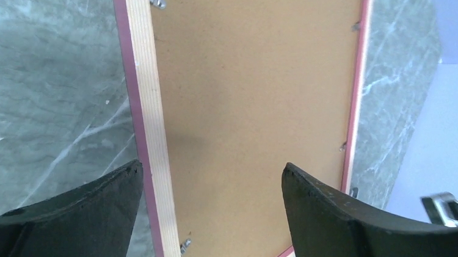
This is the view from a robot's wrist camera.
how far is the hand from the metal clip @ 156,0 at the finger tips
0.124 meters
